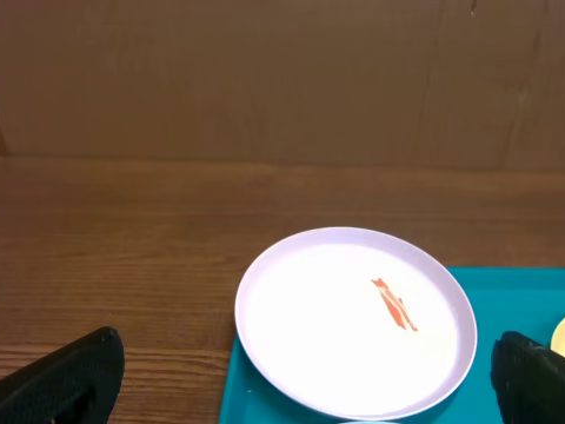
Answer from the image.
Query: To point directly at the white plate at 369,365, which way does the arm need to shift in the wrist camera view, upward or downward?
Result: Down
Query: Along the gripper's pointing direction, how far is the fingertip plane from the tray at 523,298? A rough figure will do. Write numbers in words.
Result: Eight inches
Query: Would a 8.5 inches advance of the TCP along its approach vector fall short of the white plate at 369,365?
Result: No
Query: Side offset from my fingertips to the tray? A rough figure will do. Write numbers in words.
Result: Right by eight inches
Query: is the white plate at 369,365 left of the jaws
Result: No
